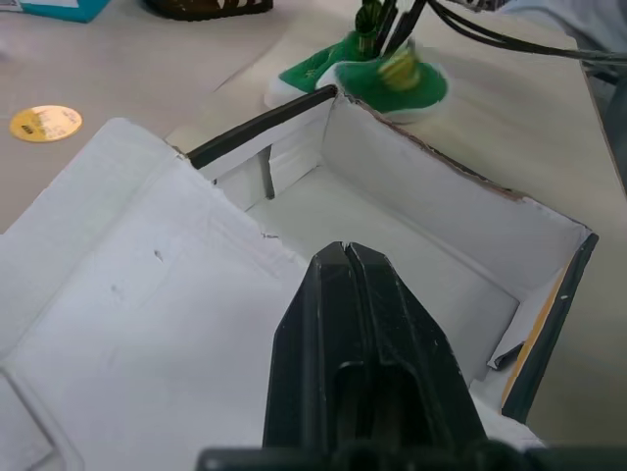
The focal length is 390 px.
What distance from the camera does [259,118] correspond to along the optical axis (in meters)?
0.218

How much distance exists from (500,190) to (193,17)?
0.345 metres

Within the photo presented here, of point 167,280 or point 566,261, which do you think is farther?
point 566,261

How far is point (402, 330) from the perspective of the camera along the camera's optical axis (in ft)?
0.210

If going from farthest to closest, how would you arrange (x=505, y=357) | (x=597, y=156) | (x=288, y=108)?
(x=597, y=156), (x=288, y=108), (x=505, y=357)

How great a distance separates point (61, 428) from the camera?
0.444 feet

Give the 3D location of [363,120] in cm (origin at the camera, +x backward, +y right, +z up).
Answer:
(-24.2, 3.2, 7.3)

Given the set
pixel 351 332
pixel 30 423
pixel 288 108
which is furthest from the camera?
pixel 288 108

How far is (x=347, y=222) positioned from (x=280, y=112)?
7.8cm

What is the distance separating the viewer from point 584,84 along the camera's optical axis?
45.5 cm

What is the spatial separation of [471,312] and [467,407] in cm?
17.3

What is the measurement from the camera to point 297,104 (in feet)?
0.768

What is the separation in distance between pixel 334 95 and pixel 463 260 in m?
0.132

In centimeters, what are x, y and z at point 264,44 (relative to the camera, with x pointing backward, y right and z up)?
(-36.8, -4.7, 18.5)

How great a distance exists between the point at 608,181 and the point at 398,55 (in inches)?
8.65

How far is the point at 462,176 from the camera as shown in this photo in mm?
215

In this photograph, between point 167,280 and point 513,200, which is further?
point 513,200

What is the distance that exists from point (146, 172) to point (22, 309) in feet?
0.234

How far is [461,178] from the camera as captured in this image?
0.216m

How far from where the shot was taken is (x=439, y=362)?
0.062 m

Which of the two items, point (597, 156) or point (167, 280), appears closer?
point (167, 280)

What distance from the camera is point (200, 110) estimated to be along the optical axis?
0.928ft

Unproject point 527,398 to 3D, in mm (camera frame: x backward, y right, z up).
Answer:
(-124, 70, -53)
